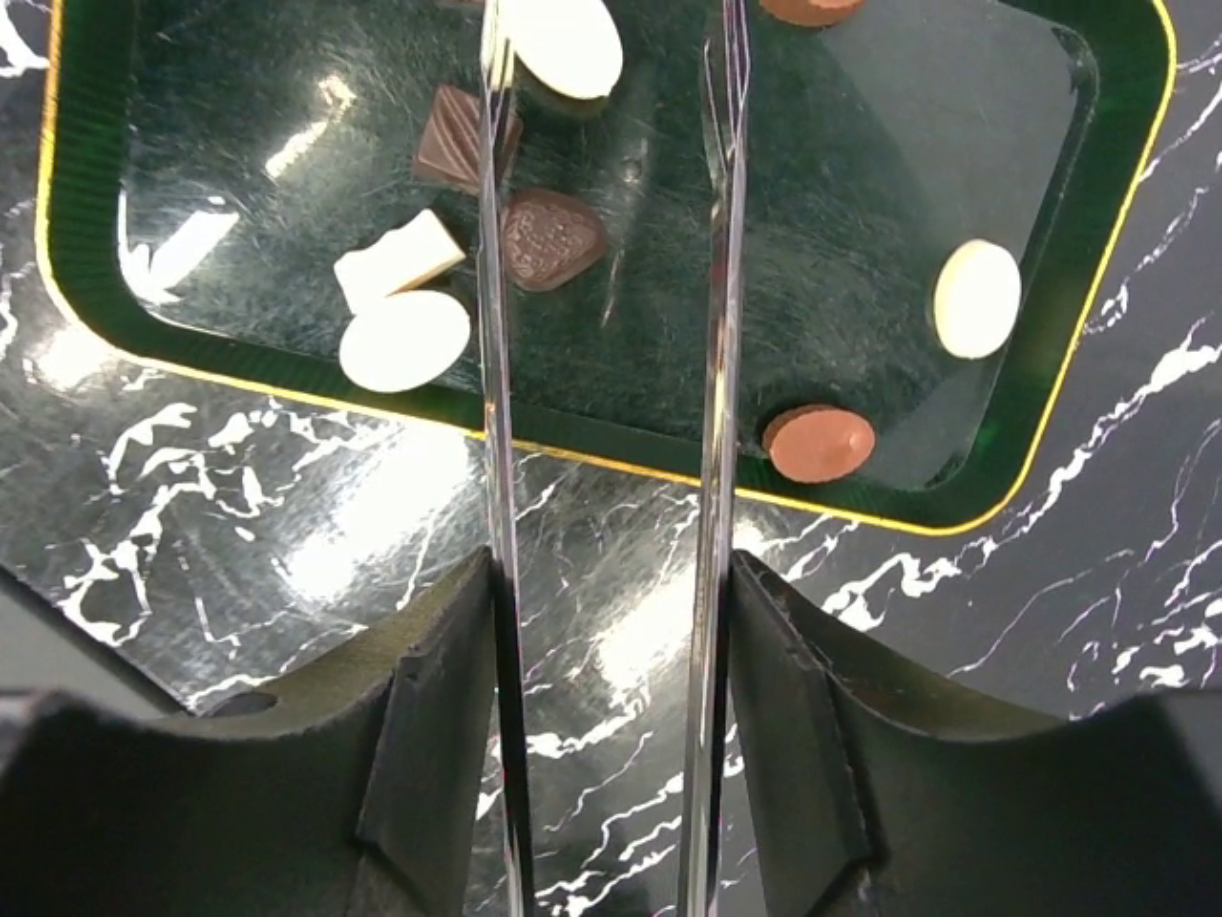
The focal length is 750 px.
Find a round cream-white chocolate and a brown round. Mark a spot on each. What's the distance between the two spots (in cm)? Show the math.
Round cream-white chocolate: at (978, 295), depth ~ 25.2 cm
Brown round: at (816, 444), depth ~ 24.9 cm
Difference across the image ~ 7.6 cm
Depth difference = 25.2 - 24.9 = 0.3 cm
Distance = sqrt(difference across the image**2 + depth difference**2) = sqrt(7.6**2 + 0.3**2) = 7.6 cm
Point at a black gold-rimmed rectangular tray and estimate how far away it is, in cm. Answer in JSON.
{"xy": [231, 138], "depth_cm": 22.0}
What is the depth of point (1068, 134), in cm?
25.0
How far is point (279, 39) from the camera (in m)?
0.215
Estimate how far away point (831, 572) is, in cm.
28.7
